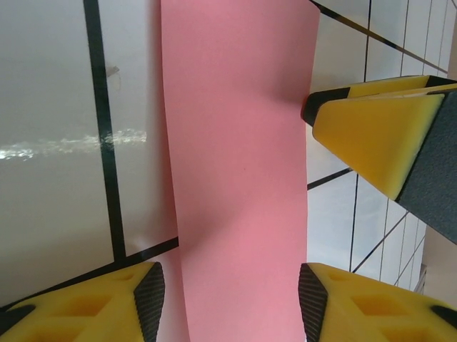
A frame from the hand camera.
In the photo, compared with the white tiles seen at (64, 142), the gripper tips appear lower.
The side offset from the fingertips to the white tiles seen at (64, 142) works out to 4.3 cm to the left.
